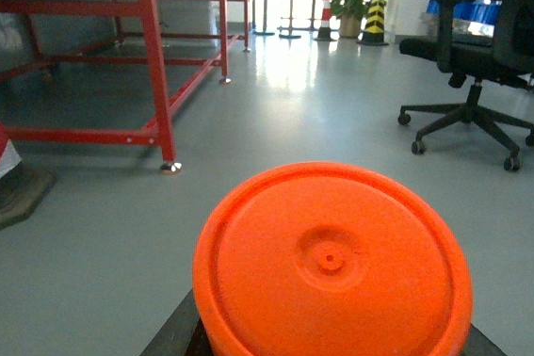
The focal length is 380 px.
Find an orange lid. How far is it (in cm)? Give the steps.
Pixel: (331, 283)
Edge pixels: (193, 290), (471, 290)
Span in the image = 471 − 193 = 278 px
Actual span ≈ 4.7 cm
Depth = focal length × actual span / span in the image = 380 × 4.7 / 278 = 6.4 cm
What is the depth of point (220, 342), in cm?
6.2
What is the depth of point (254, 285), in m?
0.064
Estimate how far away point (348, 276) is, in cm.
6.4
